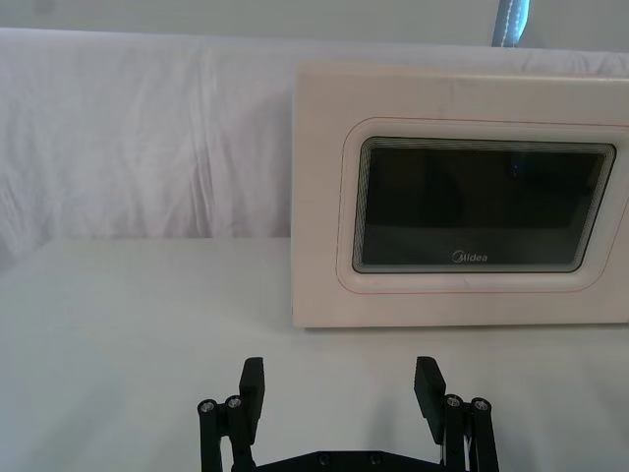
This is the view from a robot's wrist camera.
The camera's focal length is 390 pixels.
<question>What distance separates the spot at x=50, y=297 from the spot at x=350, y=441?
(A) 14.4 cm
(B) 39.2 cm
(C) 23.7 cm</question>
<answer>B</answer>
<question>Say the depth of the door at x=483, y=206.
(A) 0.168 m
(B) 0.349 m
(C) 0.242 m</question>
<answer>B</answer>
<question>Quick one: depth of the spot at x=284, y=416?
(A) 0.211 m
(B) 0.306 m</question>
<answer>B</answer>
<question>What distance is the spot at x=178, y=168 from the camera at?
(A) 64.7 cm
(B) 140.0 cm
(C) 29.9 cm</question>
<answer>A</answer>
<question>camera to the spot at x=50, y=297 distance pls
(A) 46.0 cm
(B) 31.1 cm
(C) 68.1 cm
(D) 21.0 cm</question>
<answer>A</answer>
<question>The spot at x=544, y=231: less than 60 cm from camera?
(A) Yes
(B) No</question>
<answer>A</answer>
